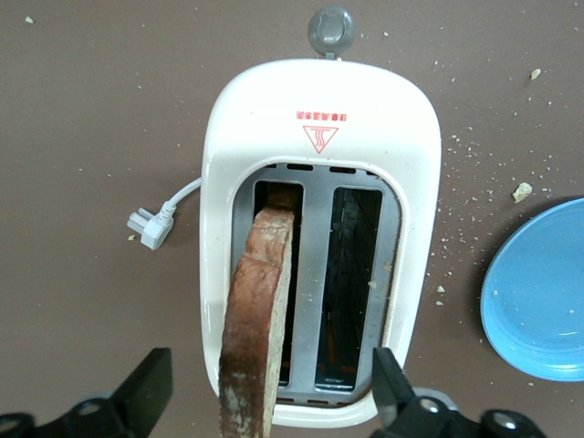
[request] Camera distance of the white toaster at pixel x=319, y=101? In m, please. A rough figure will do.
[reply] 0.17 m.
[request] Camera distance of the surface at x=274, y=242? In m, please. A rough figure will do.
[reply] 0.16 m.
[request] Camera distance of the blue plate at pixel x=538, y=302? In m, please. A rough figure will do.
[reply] 0.37 m.
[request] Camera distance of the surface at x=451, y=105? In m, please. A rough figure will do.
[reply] 0.32 m.
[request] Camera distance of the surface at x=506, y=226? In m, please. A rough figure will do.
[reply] 0.35 m.
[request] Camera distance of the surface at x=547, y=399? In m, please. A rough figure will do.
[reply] 0.41 m.
